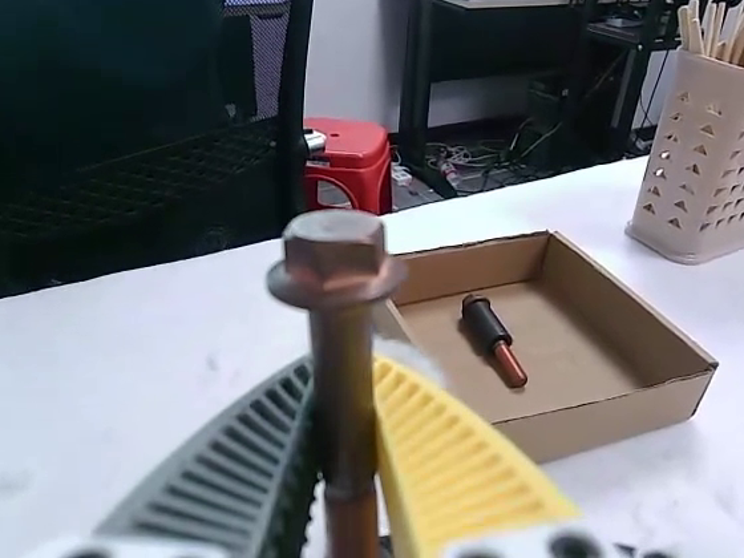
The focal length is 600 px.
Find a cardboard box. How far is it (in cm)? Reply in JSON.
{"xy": [614, 375], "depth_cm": 37.4}
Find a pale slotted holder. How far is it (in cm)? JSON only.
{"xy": [720, 180], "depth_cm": 44.7}
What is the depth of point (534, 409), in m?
0.35
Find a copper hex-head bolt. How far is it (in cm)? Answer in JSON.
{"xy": [338, 269], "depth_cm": 9.6}
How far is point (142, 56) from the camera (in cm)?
69.6
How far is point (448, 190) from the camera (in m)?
2.19
